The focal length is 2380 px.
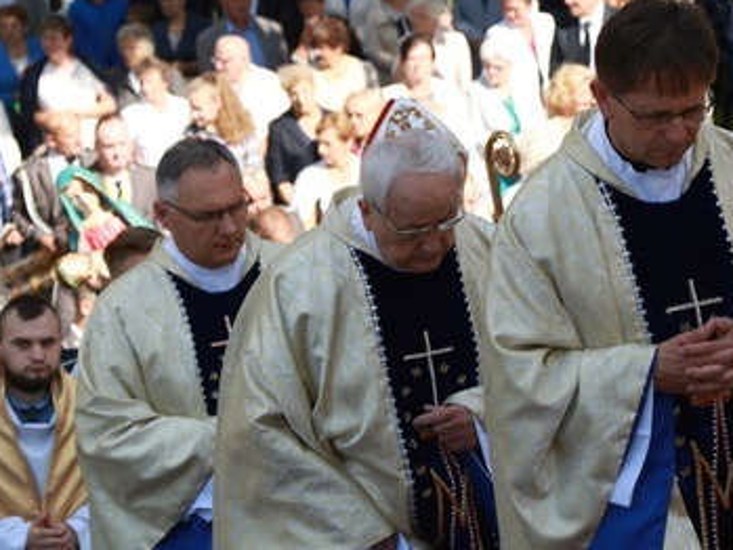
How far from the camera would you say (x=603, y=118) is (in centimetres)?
560

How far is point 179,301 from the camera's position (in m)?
6.81

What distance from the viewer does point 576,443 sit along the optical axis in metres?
5.40

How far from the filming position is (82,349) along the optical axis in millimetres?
6888

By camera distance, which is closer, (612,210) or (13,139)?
(612,210)

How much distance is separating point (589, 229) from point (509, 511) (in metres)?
0.67

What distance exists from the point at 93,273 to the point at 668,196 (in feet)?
18.0

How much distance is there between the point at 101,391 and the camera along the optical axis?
674 cm

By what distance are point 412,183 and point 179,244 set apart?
1291 mm

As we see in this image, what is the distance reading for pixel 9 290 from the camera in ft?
36.7

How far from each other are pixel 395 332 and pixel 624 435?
0.82 m

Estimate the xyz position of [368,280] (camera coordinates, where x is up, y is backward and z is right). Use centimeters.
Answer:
(-1, -595, 1)

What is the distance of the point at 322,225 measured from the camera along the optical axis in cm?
606

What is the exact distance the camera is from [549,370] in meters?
5.39

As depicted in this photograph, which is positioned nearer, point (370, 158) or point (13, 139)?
point (370, 158)

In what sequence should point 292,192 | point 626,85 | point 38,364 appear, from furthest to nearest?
point 292,192 > point 38,364 > point 626,85

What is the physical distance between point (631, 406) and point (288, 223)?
476 centimetres

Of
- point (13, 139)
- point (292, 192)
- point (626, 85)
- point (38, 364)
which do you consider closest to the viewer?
point (626, 85)

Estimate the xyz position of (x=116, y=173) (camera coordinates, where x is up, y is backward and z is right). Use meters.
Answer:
(0.48, -11.34, -1.18)

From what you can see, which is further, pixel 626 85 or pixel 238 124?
pixel 238 124

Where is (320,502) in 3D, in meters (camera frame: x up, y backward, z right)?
(-0.55, -5.82, -0.11)

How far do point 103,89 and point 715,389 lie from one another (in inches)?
328

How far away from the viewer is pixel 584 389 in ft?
17.6
